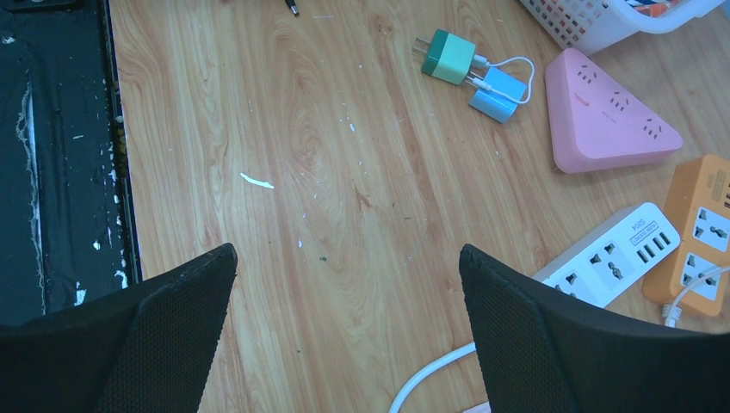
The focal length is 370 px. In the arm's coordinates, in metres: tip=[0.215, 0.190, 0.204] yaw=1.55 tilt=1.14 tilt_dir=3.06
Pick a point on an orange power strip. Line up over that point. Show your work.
Orange power strip: at (702, 228)
Where the gripper would land: (324, 282)
Gap right in the image ≈ 0.352 m
Gap up in the image ≈ 0.052 m
Image right, in the arm's axes = (cos(yaw), sin(yaw)) = (cos(1.55), sin(1.55)) = (0.021, 1.000)
Image up, in the arm's axes = (-sin(yaw), cos(yaw)) = (-1.000, 0.021)
Move = gap right × image right + gap up × image up = 0.352 × (0.021, 1.000) + 0.052 × (-1.000, 0.021) = (-0.045, 0.353) m
Target = tip + move = (0.215, 0.190) + (-0.045, 0.353) = (0.170, 0.543) m
Distance to move = √((-0.045)² + 0.353²) = 0.356 m
Lined up to begin with (within 0.02 m)? 0.356 ≥ 0.02, so no
